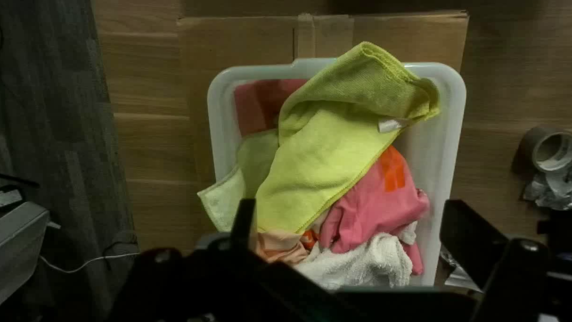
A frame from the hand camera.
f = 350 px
Question: Estimate depth: the tub near 446,147.
Answer: 36.3 centimetres or so.

Question: Estimate depth: the tabletop near 147,147.
Answer: 79.5 centimetres or so.

Question: Estimate depth: the yellow cloth near 322,157.
Answer: 39.2 centimetres or so.

